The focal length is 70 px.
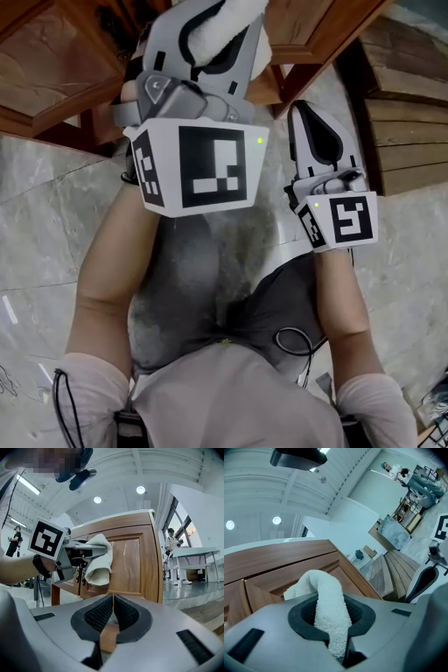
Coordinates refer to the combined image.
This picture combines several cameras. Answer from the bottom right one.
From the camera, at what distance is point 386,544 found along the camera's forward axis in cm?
198.7

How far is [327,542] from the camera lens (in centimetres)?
26.8

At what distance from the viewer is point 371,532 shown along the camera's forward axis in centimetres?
215.9

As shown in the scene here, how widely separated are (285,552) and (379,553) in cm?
268.6

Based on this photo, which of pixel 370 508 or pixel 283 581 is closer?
pixel 283 581

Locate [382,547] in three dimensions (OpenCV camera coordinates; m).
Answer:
(1.628, -0.446, 2.094)

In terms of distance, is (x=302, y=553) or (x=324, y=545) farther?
(x=324, y=545)

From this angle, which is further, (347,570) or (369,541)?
(369,541)

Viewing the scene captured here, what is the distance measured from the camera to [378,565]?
1381 millimetres

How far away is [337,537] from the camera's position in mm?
3002

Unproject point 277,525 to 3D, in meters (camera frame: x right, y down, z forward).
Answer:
(-4.177, -2.545, 3.398)

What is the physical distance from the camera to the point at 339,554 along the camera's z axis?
256mm

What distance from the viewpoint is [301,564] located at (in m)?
0.138

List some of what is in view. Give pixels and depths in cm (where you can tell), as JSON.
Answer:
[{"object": "door panel", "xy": [276, 575], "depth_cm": 9.2}, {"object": "cloth", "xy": [327, 601]}]

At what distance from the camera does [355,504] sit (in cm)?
211.9

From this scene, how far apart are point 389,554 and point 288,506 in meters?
3.197

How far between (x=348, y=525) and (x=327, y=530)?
1.121 metres

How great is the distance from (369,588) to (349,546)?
2.715m
